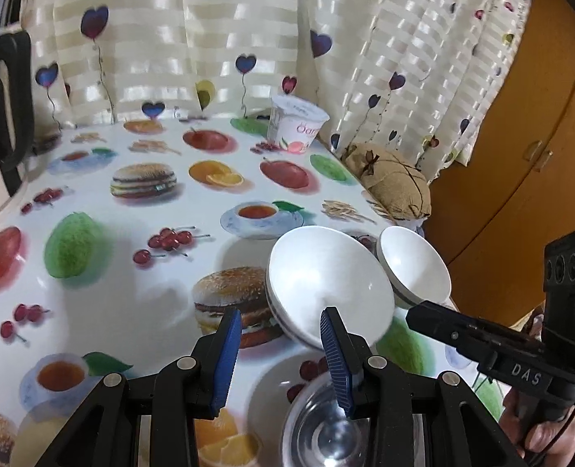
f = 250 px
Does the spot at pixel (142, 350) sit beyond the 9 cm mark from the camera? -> yes
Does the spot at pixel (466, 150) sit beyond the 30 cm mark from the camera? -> yes
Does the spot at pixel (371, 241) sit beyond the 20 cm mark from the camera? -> yes
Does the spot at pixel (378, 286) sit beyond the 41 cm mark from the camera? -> no
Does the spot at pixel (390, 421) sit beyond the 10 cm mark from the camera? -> no
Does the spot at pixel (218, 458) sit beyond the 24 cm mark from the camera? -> no
